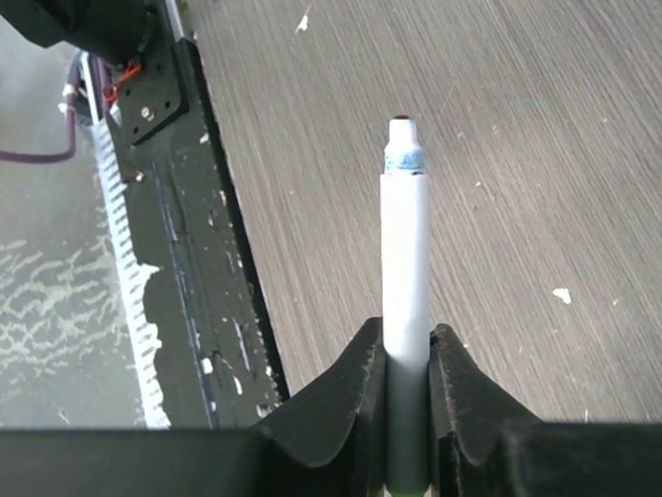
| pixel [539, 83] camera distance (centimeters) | 32.3 |
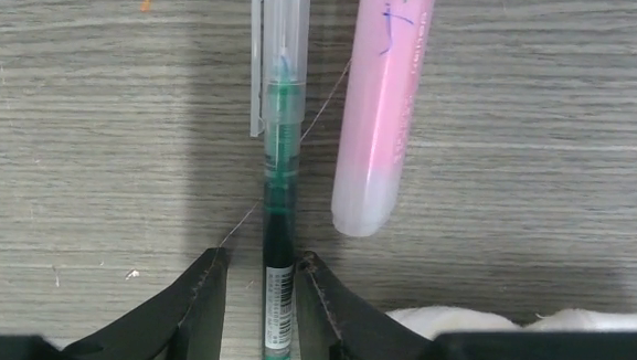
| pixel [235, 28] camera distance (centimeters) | 12.6 |
